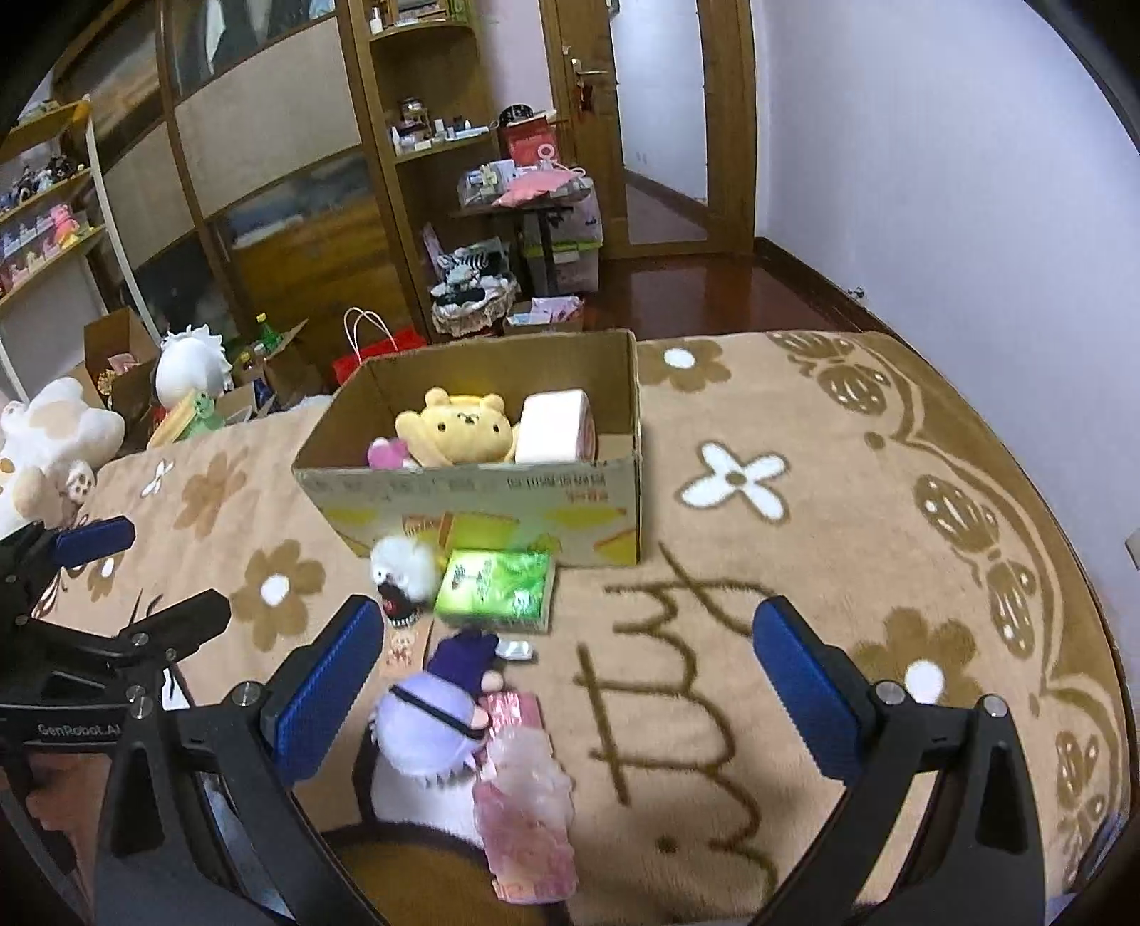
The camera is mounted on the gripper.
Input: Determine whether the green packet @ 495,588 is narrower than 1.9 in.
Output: No
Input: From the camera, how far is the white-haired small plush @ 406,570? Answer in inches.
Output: 11.4 in
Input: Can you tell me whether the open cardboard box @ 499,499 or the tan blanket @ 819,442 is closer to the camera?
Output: The open cardboard box
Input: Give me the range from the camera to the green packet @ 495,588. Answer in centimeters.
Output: 27.7 cm
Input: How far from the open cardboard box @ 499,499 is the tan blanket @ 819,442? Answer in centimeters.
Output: 29.0 cm
